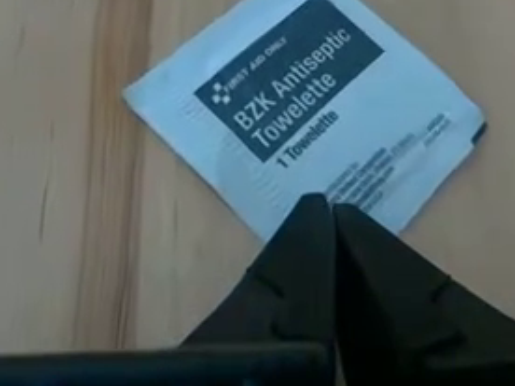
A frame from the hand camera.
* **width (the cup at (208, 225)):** not in view
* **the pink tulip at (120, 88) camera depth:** not in this picture
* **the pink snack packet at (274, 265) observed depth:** not in view
